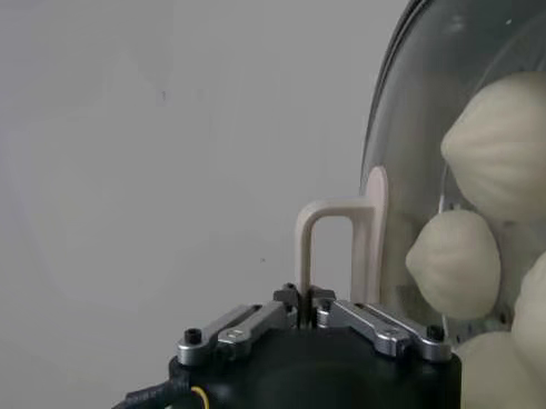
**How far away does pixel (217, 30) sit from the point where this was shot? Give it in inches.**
I'd say 18.8 inches.

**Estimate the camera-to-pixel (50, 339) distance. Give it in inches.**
That's 21.0 inches.

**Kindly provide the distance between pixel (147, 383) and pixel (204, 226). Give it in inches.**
That's roughly 9.8 inches.

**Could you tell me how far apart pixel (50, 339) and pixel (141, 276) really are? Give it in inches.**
The distance is about 6.7 inches.

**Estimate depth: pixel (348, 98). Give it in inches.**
The camera is 18.9 inches from pixel (348, 98).

